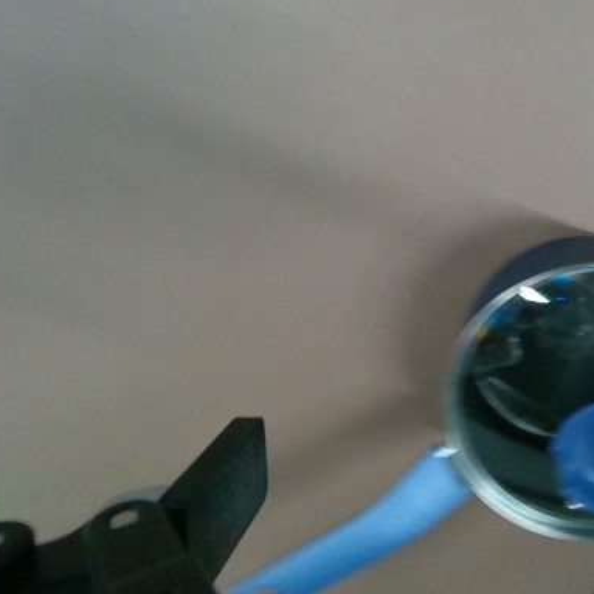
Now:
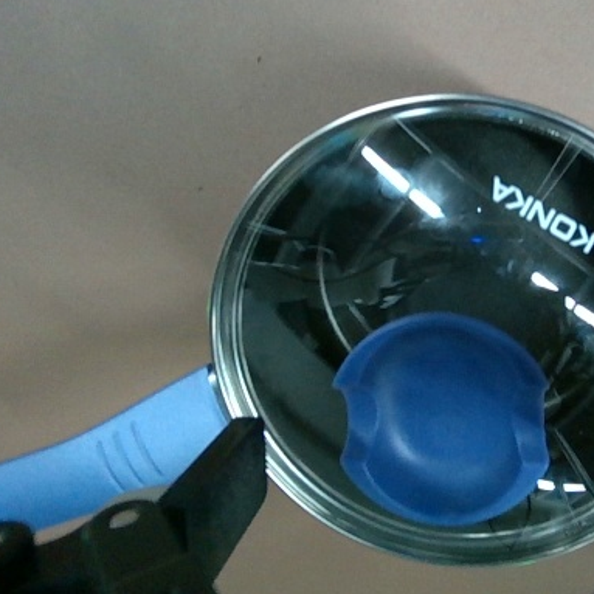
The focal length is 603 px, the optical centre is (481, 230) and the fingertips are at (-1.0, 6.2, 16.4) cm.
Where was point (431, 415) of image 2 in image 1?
out of view
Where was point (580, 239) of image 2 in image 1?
out of view
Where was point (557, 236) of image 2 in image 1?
out of view
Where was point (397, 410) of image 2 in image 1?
[590, 461]
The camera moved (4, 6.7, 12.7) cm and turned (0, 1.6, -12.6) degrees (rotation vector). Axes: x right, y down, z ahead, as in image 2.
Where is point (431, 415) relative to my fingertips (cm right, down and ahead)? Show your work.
Match in image 1: out of view, so can't triangulate
Estimated depth ≈ 15.7 cm
Right of the camera = (x - centre x) · depth / focal length = (431 - 481) · 15.7 / 603 = -1.3 cm
Down from the camera = (y - centre y) · depth / focal length = (415 - 230) · 15.7 / 603 = 4.8 cm
Offset = (right, down, depth) - fingertips = (-1.3, 4.8, 15.7) - (-1.0, 6.2, 16.4) = (-0.3, -1.4, -0.7) cm
Is that point where the fingertips would close? maybe
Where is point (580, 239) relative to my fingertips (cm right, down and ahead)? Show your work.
Match in image 1: out of view, so can't triangulate
Estimated depth ≈ 20.3 cm
Right of the camera = (x - centre x) · depth / focal length = (580 - 481) · 20.3 / 603 = 3.3 cm
Down from the camera = (y - centre y) · depth / focal length = (239 - 230) · 20.3 / 603 = 0.3 cm
Offset = (right, down, depth) - fingertips = (3.3, 0.3, 20.3) - (-1.0, 6.2, 16.4) = (4.3, -5.9, 3.9) cm
Is that point where the fingertips would close? no
